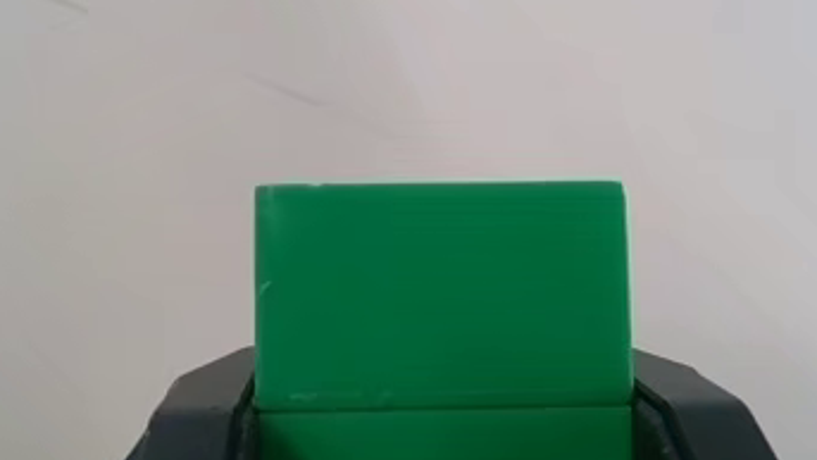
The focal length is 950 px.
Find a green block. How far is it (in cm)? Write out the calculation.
Position in the image: (401, 294)
Edge pixels: (259, 298), (628, 293)
Span in pixels = √((628 − 259)² + (298 − 293)²) = 369 px
Real span ≈ 3.2 cm
Depth = focal length × real span ÷ span in pixels = 950 × 3.2 ÷ 369 = 8.2 cm
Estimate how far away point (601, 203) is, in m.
0.08
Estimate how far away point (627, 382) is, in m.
0.08
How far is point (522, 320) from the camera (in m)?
0.08
